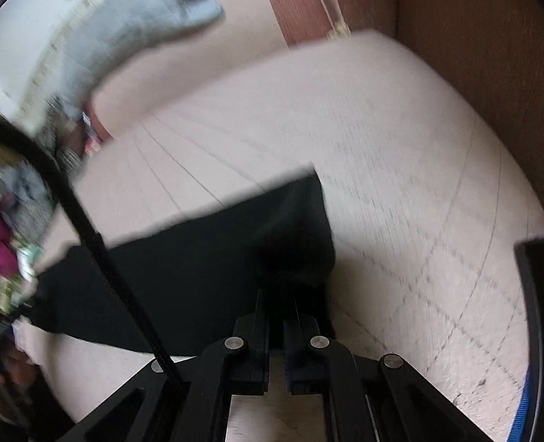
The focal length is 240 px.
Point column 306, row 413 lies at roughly 0.11 metres from the camera.
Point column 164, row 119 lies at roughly 0.44 metres from the camera.
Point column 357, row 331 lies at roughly 0.13 metres from the camera.
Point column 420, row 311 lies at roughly 0.12 metres from the camera.
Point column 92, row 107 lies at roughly 0.57 metres from the camera.
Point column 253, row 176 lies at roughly 0.23 metres from the camera.
